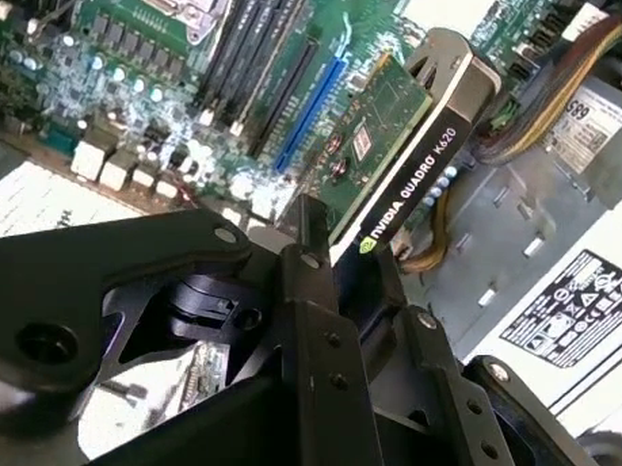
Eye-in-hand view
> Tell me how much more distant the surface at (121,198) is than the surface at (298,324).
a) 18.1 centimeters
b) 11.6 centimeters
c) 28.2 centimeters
c
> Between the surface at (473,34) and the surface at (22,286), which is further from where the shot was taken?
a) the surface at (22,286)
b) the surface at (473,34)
b
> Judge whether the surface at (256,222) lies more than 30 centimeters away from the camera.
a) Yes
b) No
a
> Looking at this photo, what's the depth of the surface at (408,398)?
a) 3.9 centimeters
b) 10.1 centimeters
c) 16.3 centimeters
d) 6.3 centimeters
b
